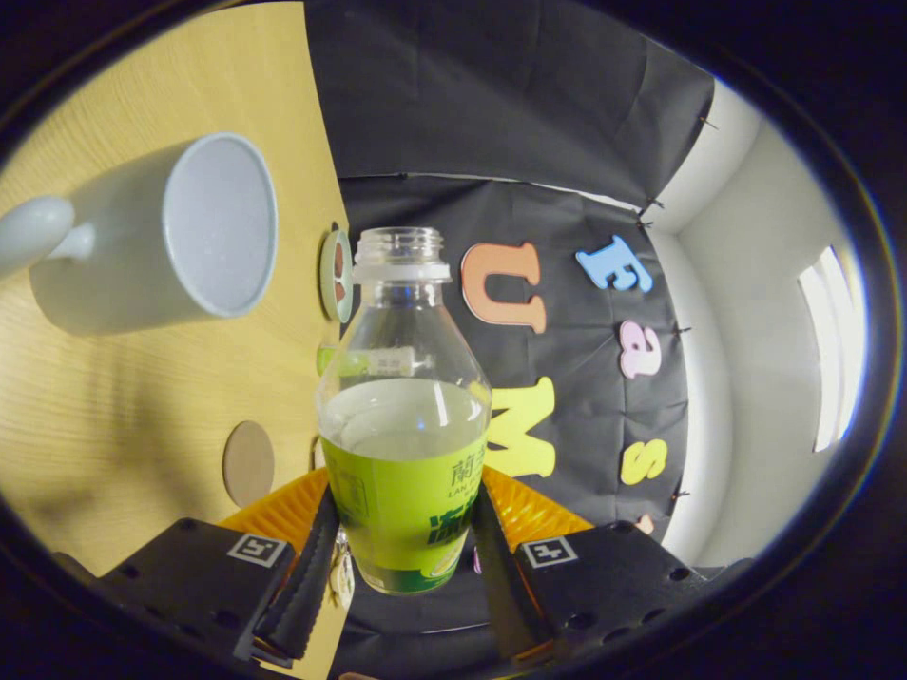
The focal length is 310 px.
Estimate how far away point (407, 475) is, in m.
0.089
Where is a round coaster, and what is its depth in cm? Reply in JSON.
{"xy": [242, 486], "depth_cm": 24.6}
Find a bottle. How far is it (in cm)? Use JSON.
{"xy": [403, 417], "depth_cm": 9.2}
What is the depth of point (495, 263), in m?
0.898
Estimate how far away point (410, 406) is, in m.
0.093
